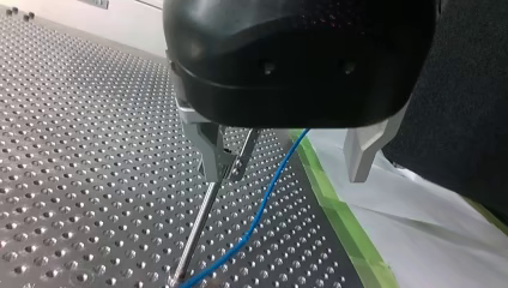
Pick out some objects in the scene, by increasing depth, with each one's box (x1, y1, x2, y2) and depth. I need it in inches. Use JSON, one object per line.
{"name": "silver metal rod", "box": [174, 182, 220, 281], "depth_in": 10.0}
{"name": "green tape", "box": [297, 138, 399, 288], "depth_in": 16.0}
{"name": "white paper sheet", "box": [308, 130, 508, 288], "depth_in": 21.5}
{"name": "green tape", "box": [462, 197, 508, 236], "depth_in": 30.1}

